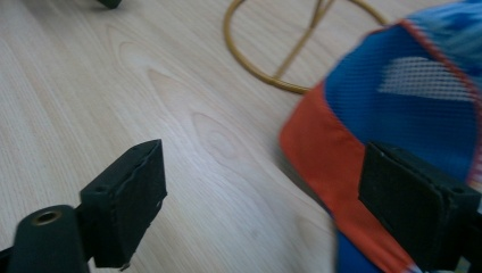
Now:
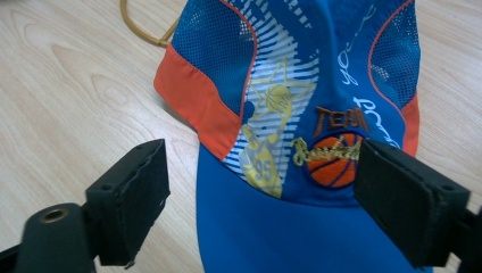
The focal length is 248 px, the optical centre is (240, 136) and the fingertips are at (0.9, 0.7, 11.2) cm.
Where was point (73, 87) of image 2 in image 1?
[171, 125]
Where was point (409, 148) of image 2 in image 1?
out of view
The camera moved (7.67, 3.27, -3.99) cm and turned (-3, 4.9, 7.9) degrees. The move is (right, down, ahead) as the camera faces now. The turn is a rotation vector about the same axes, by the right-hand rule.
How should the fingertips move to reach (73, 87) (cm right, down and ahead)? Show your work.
Match in image 1: (171, 125)
Lens distortion: small
Without the rotation = (171, 125) rotated by (3, -4.9, -7.9) degrees = (146, 123)
Parallax in x = 146 - 73 = 73 px
Pixels from centre = 146 - 240 = -94 px
Depth = (focal length · move right - pixels from centre · move ahead) / parallax = (248 · 7.67 - (-94) · (-3.99)) / 73 = (1902.16 - 375.06) / 73 = 1527.1 / 73 = 20.9 cm
Right of the camera ≈ -14.3 cm
Down from the camera ≈ -4.2 cm
From the fingertips = (right, down, depth) - fingertips = (-14.3, -4.2, 20.9) - (0.9, 0.7, 11.2) = (-15.2, -4.9, 9.7) cm
Between the fingers? no
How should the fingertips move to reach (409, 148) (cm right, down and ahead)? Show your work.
Match in image 1: out of view, so can't triangulate
Depth ≈ 18.0 cm
Right of the camera = (x - centre x) · depth / focal length = (409 - 240) · 18.0 / 248 = 12.3 cm
Down from the camera = (y - centre y) · depth / focal length = (148 - 136) · 18.0 / 248 = 0.9 cm
From the fingertips = (right, down, depth) - fingertips = (12.3, 0.9, 18.0) - (0.9, 0.7, 11.2) = (11.4, 0.2, 6.8) cm
Between the fingers? no
